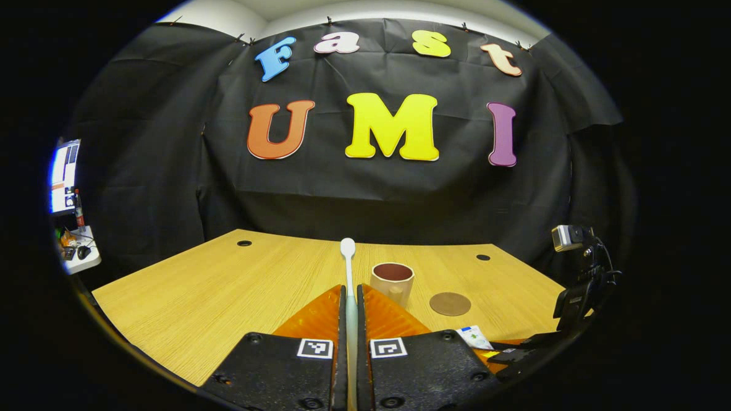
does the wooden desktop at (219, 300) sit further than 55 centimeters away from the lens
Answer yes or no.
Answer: No
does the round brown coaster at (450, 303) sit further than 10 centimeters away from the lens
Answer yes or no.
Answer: Yes
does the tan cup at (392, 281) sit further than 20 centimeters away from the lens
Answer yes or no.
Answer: Yes
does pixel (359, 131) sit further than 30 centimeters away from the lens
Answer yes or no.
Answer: Yes
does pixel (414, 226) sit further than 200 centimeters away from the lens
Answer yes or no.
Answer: No
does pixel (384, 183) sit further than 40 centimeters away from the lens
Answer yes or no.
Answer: Yes
